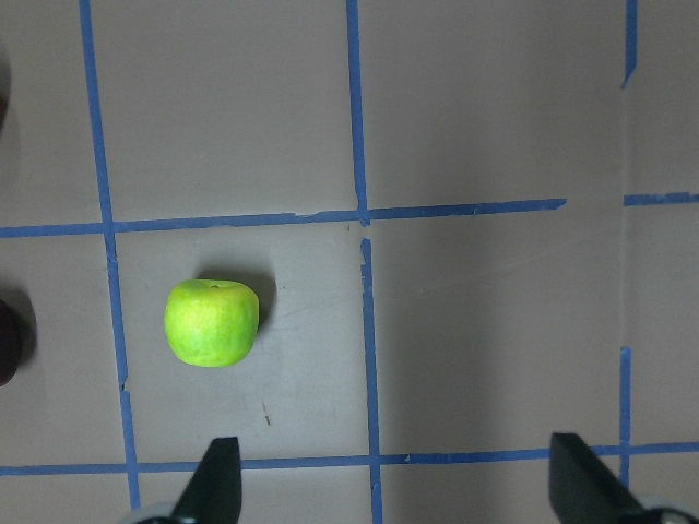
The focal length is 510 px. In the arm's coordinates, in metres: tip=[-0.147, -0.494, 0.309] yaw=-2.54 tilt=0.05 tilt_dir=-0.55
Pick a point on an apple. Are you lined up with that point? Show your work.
Apple: at (212, 316)
Spot straight below the gripper: (375, 301)
Gap right in the picture ~ -0.131 m
Gap up in the picture ~ 0.002 m
Picture right, in the arm's axes = (cos(yaw), sin(yaw)) = (cos(-2.54), sin(-2.54)) = (-0.824, -0.566)
Picture up, in the arm's axes = (-sin(yaw), cos(yaw)) = (0.566, -0.824)
Move = gap right * picture right + gap up * picture up = -0.131 * (-0.824, -0.566) + 0.002 * (0.566, -0.824) = (0.109, 0.072) m
Target = tip + move = (-0.147, -0.494) + (0.109, 0.072) = (-0.038, -0.422) m
Length of the move = sqrt(0.109**2 + 0.072**2) = 0.131 m
Lined up (within 0.02 m)? 0.131 >= 0.02, so no
